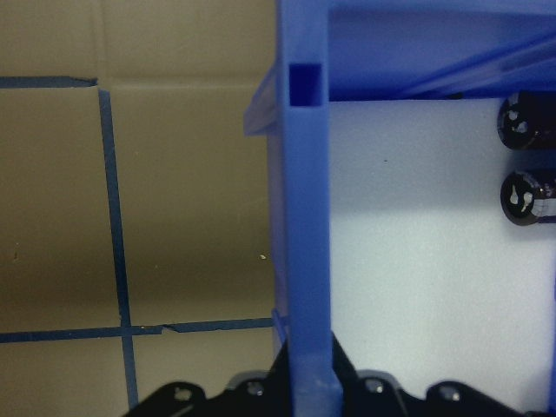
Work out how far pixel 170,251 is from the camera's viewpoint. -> Estimated at 38.9 centimeters.
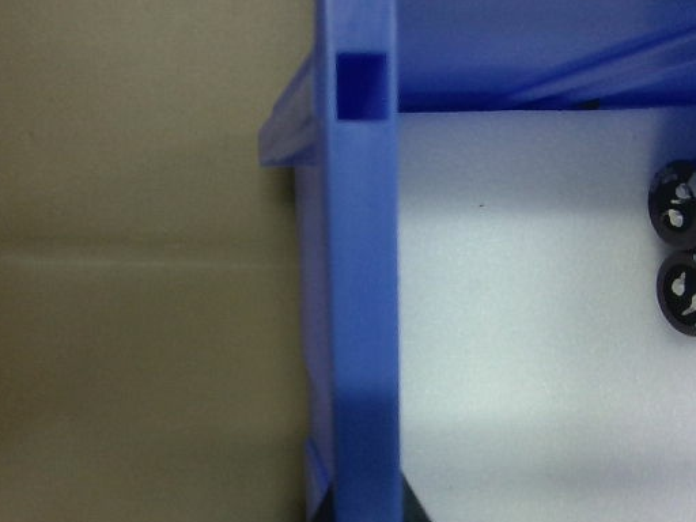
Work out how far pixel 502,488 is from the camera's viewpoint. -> Estimated at 24.1 centimeters.
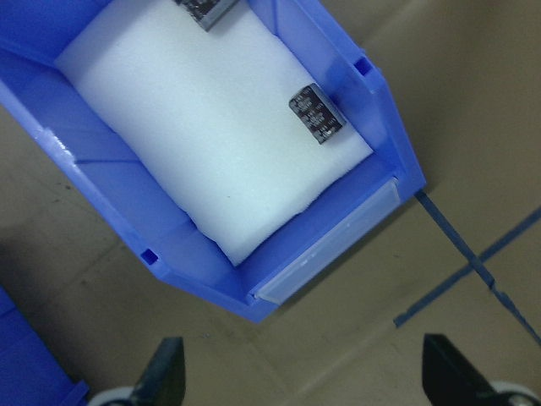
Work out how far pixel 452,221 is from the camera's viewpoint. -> Estimated at 39.1 centimeters.
